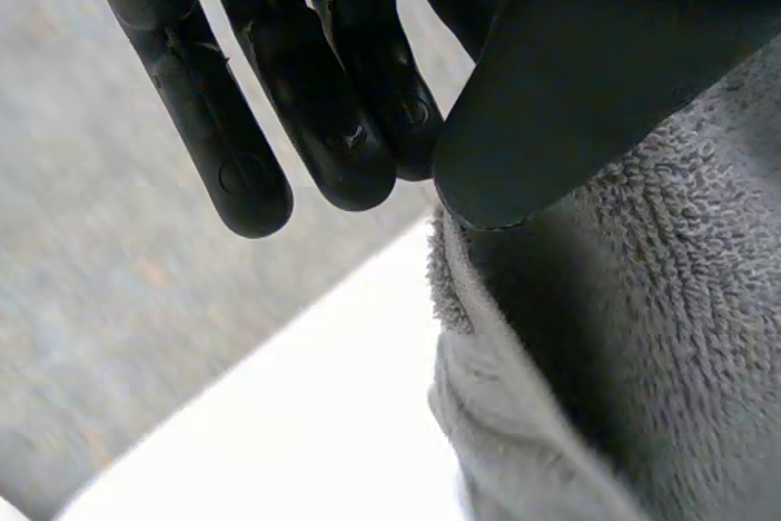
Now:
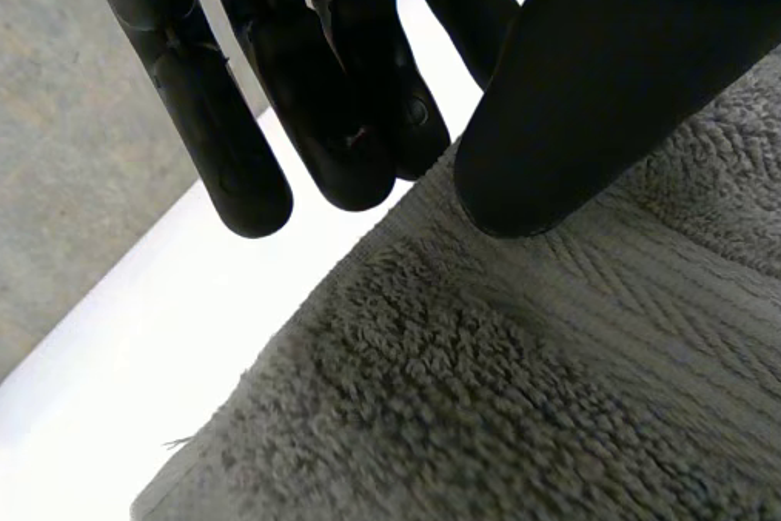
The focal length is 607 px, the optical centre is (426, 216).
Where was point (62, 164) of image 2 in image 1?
[171, 312]
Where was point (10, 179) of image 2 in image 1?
[128, 321]
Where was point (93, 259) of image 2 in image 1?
[176, 394]
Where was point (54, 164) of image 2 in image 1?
[165, 312]
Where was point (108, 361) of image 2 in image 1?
[182, 505]
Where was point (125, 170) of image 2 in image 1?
[218, 322]
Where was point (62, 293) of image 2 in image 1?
[145, 419]
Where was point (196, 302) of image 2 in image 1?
[265, 472]
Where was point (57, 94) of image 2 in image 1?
[180, 258]
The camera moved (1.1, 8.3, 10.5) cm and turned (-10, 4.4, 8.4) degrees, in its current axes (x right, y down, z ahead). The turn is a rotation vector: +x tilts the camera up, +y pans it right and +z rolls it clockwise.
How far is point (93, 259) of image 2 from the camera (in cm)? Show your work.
Match in image 1: (176, 394)
Lens distortion: small
Without the rotation = (176, 394) rotated by (10, -4.4, -8.4) degrees = (152, 325)
Parallax in y = 325 − 259 = 66 px
Pixels from centre = 325 − 216 = 109 px
Depth = (focal length × move down − pixels from centre × move ahead) / parallax = (607 × 8.3 − 109 × 10.5) / 66 = (5038.1 − 1144.5) / 66 = 3893.6 / 66 = 59.0 cm
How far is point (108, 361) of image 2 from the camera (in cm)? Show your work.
Match in image 1: (182, 505)
Lens distortion: small
Without the rotation = (182, 505) rotated by (10, -4.4, -8.4) degrees = (182, 424)
Parallax in x = 182 − 108 = 74 px
Pixels from centre = 182 − 426 = -244 px
Depth = (focal length × move right − pixels from centre × move ahead) / parallax = (607 × 1.1 − (-244) × 10.5) / 74 = (667.7 − (-2562)) / 74 = 3229.7 / 74 = 43.6 cm
